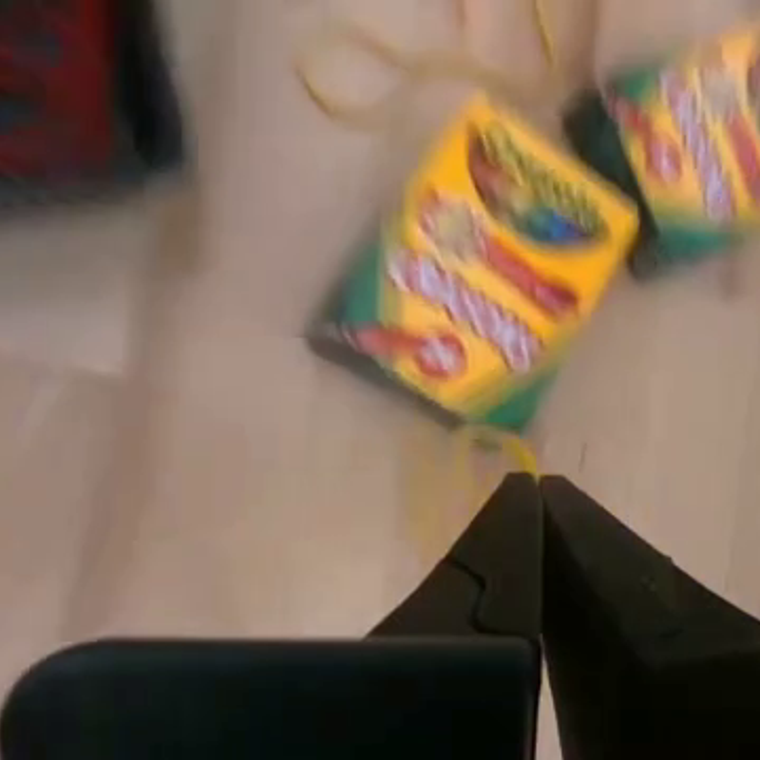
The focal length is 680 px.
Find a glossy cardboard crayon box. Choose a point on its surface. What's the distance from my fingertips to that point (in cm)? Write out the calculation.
Where the fingertips would meet: at (551, 500), depth ≈ 10.9 cm
Glossy cardboard crayon box: at (465, 298), depth ≈ 21.7 cm
Ahead = object depth - fingertip depth = 21.7 - 10.9 = 10.8 cm
Right of the fingertips ≈ -1.7 cm
Down from the fingertips ≈ -4.6 cm
Straight-line distance = √(ahead² + right² + down²) = √(10.8² + (-1.7)² + (-4.6)²) = 11.9 cm
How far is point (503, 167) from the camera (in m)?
0.226
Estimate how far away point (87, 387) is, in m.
0.207
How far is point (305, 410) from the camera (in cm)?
22.6
